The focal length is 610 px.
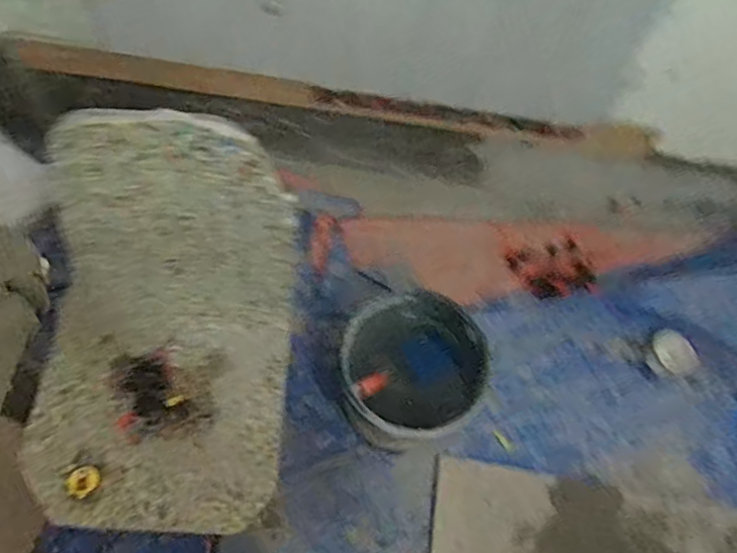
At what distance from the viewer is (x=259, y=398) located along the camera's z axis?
109.5cm

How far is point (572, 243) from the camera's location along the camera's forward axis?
176.3cm

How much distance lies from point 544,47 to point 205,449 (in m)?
1.11

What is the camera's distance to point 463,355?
1.43m

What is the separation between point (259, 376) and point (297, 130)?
81.6 centimetres

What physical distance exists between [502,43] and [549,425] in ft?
3.09

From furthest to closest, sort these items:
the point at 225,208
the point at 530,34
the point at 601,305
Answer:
1. the point at 601,305
2. the point at 530,34
3. the point at 225,208

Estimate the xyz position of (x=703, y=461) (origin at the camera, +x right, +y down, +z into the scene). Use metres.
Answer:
(0.883, 0.490, 1.702)

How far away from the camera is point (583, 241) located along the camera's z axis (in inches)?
69.04

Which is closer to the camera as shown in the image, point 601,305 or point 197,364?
point 197,364

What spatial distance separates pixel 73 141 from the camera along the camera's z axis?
2.928 feet

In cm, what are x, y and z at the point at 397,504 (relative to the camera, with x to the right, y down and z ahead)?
(6.4, 52.9, 142.8)

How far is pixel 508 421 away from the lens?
1.54m

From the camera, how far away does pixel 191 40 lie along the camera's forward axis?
4.889 feet

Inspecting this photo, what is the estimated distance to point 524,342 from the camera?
1.60 m

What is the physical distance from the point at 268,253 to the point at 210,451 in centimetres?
36.4

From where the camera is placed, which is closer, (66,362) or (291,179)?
(66,362)

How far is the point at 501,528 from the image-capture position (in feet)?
4.63

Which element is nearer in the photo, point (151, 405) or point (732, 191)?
point (151, 405)

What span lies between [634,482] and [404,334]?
683mm

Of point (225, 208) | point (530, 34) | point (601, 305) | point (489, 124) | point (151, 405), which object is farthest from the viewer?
point (601, 305)

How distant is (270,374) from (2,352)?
35.94 inches

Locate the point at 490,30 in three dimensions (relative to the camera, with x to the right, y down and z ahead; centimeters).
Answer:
(29.2, -59.4, 148.2)
